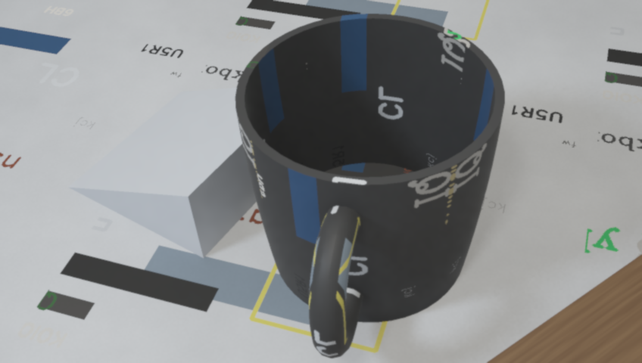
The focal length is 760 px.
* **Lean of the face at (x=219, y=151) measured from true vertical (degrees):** 65°
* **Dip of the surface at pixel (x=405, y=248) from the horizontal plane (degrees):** 87°
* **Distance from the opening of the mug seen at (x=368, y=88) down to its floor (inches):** 2.5 inches
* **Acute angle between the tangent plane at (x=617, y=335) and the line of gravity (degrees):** 90°
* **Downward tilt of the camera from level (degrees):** 46°
